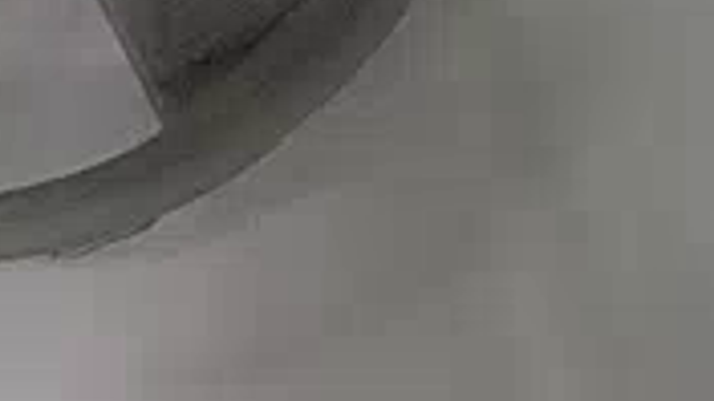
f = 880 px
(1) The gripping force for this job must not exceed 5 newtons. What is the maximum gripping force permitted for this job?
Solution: The maximum permitted gripping force is 5 newtons.
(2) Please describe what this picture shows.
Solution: A dark grey curved band joined to a darker section appears in the upper left, against a blurred, greyish background with no clearly identifiable objects.
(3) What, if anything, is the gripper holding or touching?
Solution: Nothing that can be clearly seen.
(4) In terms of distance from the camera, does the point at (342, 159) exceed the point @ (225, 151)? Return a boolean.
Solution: true
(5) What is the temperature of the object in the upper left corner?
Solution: The temperature of that object cannot be determined from the photo.
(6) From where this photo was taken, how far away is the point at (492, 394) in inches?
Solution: 9.5 inches
